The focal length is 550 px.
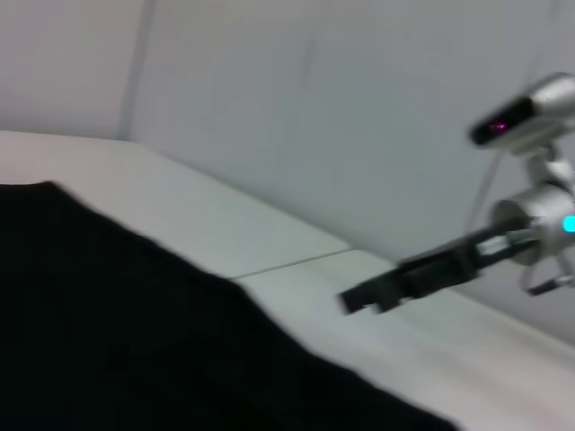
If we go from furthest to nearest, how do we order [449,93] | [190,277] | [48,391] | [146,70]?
[146,70], [449,93], [190,277], [48,391]

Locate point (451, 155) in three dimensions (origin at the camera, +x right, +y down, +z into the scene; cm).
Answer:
(27.4, -10.1, 88.6)

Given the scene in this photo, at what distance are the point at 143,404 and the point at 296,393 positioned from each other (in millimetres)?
127

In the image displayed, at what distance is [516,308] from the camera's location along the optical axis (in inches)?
34.00

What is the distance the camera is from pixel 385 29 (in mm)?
915

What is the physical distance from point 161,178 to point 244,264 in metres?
0.352

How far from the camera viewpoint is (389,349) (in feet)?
1.989

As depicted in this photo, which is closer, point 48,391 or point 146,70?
point 48,391

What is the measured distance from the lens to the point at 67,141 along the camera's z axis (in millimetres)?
1027

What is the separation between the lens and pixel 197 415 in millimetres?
395

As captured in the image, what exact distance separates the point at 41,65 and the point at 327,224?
1.898ft

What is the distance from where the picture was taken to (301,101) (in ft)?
3.309

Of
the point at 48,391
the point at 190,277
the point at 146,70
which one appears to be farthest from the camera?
the point at 146,70

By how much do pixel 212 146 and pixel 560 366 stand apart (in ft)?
2.397

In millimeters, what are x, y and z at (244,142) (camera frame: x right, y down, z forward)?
(-73, -150, 1083)

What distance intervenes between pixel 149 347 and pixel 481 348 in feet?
1.410

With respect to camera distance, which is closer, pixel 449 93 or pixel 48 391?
pixel 48 391

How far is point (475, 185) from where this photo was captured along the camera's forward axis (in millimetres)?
873

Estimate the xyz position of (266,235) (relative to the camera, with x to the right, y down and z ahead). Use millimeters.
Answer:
(-24, 28, 866)

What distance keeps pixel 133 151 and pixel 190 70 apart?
0.666ft

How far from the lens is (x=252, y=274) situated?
0.695 metres

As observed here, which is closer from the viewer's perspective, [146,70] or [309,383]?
[309,383]

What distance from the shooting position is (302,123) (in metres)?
1.014
